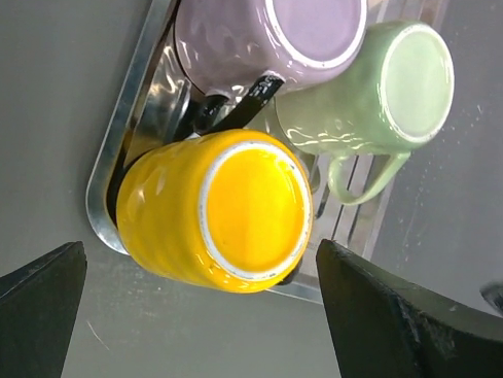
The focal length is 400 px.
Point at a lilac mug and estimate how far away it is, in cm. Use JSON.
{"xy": [272, 19], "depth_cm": 19.4}
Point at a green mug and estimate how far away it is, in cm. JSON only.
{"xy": [387, 105], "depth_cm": 23.4}
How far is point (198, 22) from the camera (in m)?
0.23
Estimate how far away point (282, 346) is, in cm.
33.7
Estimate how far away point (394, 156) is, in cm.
26.2
